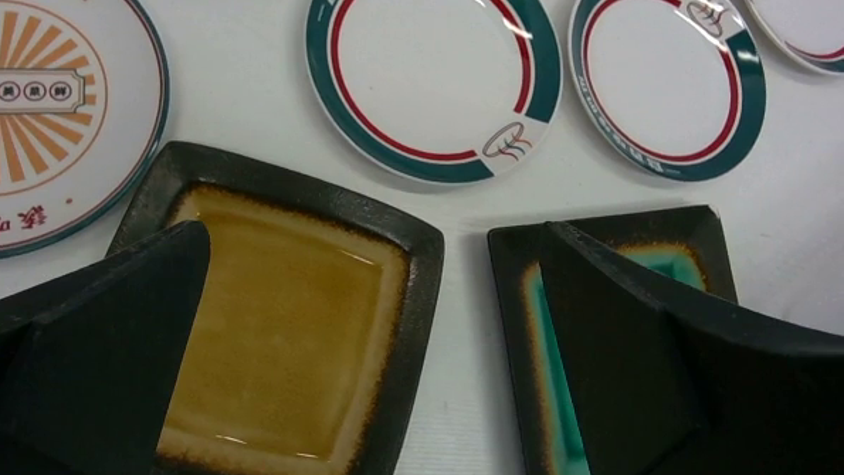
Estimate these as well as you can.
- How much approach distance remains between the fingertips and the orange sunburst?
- 16.4 centimeters
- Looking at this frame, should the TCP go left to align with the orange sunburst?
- yes
